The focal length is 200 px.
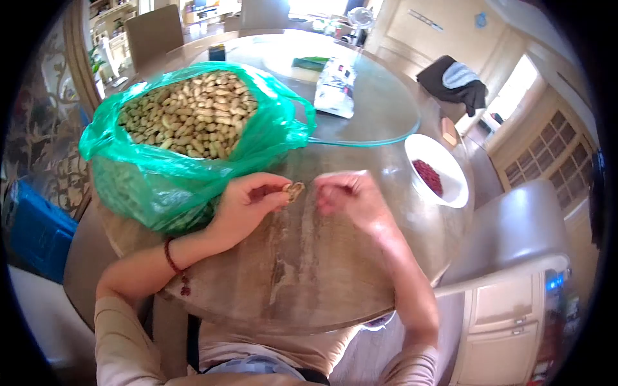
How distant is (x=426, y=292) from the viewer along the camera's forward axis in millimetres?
233

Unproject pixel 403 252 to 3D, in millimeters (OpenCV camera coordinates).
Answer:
(134, 73, 234)

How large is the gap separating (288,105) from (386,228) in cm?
24.9

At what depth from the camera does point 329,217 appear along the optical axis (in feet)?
1.09

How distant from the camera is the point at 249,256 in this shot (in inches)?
10.93

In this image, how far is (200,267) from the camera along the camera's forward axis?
25.1 cm

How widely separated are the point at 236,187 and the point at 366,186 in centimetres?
16.4

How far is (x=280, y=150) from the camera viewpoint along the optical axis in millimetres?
275

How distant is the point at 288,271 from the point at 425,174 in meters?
0.39

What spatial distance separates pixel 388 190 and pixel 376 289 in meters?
0.21

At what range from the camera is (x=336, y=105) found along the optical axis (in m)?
0.38

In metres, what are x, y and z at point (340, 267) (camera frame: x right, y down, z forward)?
(0.059, 0.109, 0.293)

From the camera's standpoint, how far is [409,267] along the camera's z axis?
23.5cm

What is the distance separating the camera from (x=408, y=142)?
45.2cm

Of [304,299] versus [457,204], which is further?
[457,204]

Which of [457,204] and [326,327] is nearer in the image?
[326,327]

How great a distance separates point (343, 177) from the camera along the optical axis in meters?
0.27

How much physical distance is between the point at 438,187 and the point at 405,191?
113 millimetres

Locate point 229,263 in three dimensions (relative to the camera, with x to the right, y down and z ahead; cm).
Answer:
(-10.8, 9.7, 26.6)

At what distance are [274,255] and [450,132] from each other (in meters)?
0.73
